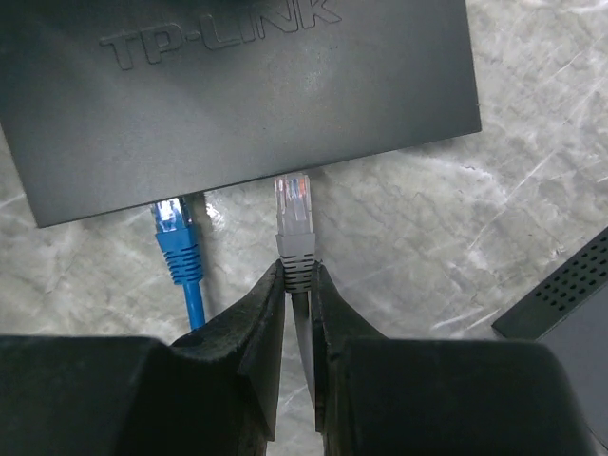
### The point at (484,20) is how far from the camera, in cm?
around 14 centimeters

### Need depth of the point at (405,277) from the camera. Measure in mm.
around 163 millimeters

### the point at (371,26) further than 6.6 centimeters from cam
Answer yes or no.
yes

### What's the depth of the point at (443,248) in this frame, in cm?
around 16 centimeters

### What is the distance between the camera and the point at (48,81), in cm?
around 12 centimeters

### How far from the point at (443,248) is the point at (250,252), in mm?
around 83 millimeters

